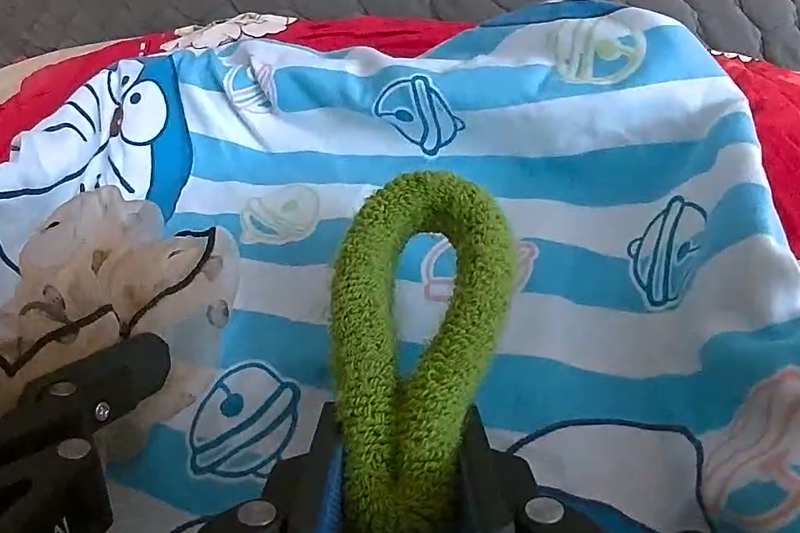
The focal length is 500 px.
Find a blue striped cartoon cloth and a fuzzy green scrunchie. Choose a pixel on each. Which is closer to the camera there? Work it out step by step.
Blue striped cartoon cloth: pixel (674, 381), depth ≈ 12.1 cm
Fuzzy green scrunchie: pixel (403, 429), depth ≈ 10.1 cm
Comparison: 10.1 < 12.1
Answer: fuzzy green scrunchie
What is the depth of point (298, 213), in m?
0.190
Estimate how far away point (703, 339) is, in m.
0.112
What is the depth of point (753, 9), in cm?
30.1
